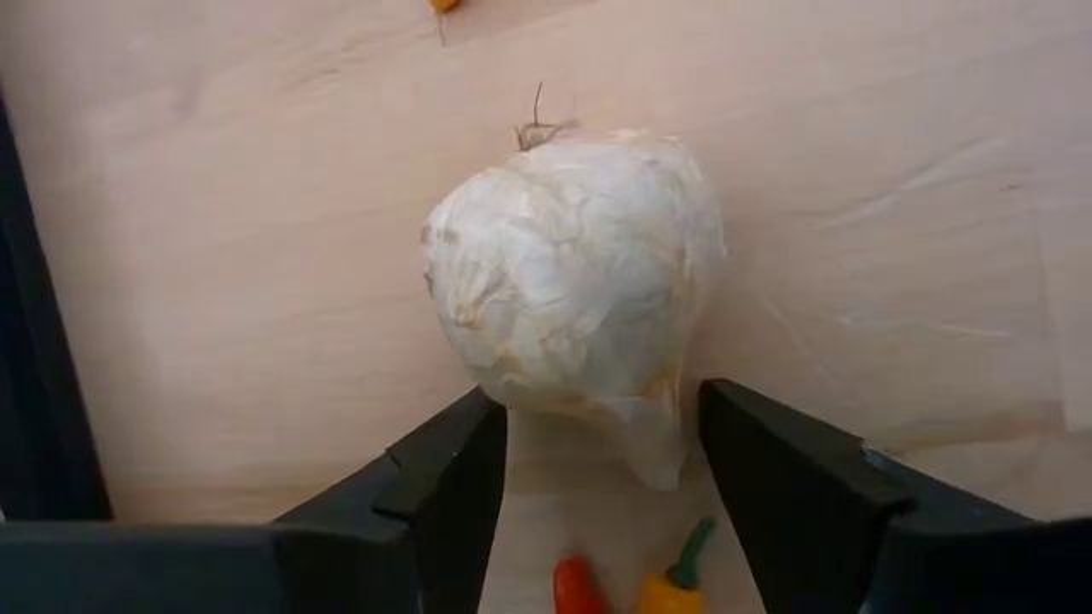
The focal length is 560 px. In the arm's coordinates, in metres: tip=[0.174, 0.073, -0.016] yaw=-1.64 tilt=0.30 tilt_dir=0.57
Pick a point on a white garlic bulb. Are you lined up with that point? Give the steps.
White garlic bulb: pixel (572, 292)
Where the gripper would land: (601, 408)
Gap right in the image ~ -0.001 m
Gap up in the image ~ 0.026 m
Image right, in the arm's axes = (cos(yaw), sin(yaw)) = (cos(-1.64), sin(-1.64)) = (-0.069, -0.998)
Image up, in the arm's axes = (-sin(yaw), cos(yaw)) = (0.998, -0.069)
Move = gap right * image right + gap up * image up = -0.001 * (-0.069, -0.998) + 0.026 * (0.998, -0.069) = (0.026, -0.001) m
New position = tip + move = (0.174, 0.073) + (0.026, -0.001) = (0.200, 0.072) m
Length of the move = sqrt(0.026**2 + (-0.001)**2) = 0.026 m
Lined up (within 0.02 m)? 0.026 >= 0.02, so no
